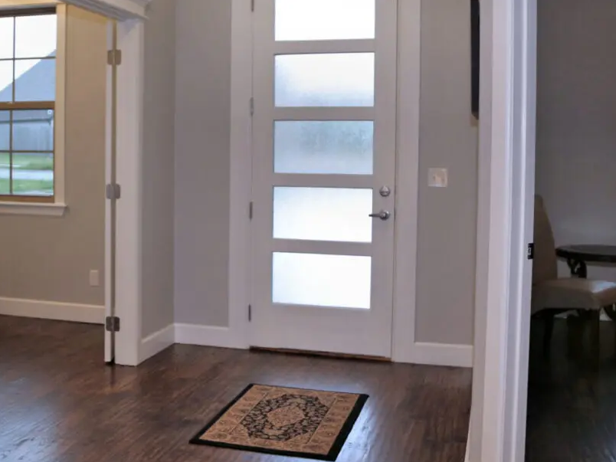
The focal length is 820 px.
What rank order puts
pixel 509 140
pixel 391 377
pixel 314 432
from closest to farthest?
pixel 509 140
pixel 314 432
pixel 391 377

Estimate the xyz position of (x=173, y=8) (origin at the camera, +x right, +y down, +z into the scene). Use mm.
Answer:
(-841, -1395, 5046)

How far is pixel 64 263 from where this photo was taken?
5690 mm

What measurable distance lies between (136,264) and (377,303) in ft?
4.74

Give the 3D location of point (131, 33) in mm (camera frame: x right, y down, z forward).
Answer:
(-997, -1119, 4531)

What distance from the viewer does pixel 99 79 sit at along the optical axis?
5502 mm

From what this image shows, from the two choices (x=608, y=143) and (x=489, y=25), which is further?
(x=608, y=143)

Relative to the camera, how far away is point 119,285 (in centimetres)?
465

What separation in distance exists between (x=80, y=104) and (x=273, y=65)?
4.95 feet

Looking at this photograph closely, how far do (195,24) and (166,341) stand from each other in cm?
200

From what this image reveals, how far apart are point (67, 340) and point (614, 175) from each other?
13.3 ft

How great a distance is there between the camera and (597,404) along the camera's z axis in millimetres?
4341

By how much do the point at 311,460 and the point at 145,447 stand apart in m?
0.69

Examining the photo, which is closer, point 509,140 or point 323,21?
point 509,140

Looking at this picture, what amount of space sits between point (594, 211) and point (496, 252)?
3725 millimetres

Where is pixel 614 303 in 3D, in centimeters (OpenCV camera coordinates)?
(179, 42, 519)

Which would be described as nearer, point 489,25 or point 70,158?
point 489,25

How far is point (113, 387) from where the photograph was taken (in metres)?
4.23

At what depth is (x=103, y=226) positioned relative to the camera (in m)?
5.61

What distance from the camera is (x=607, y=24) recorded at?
6.23 metres

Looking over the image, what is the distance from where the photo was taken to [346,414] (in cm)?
399

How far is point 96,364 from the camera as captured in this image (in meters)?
4.64

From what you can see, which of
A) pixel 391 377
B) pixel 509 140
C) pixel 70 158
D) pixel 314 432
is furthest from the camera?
pixel 70 158
